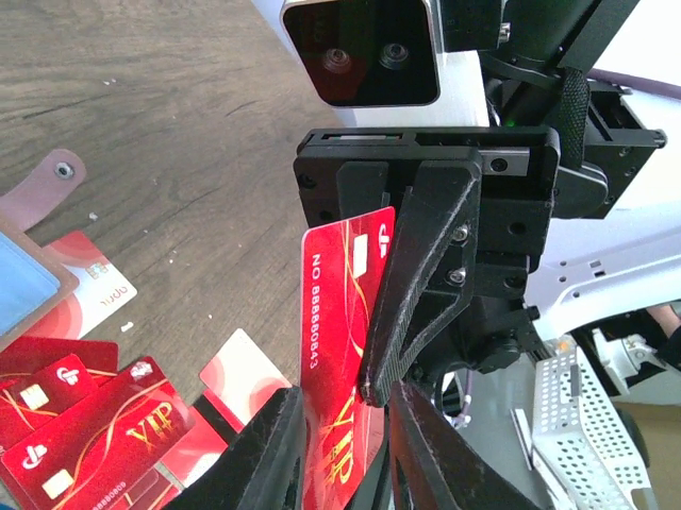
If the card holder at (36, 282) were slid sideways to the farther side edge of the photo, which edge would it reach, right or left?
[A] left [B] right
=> B
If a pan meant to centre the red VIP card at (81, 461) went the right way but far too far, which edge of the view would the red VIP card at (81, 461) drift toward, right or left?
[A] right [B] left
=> A
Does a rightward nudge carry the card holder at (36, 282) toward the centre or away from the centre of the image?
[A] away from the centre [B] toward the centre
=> B
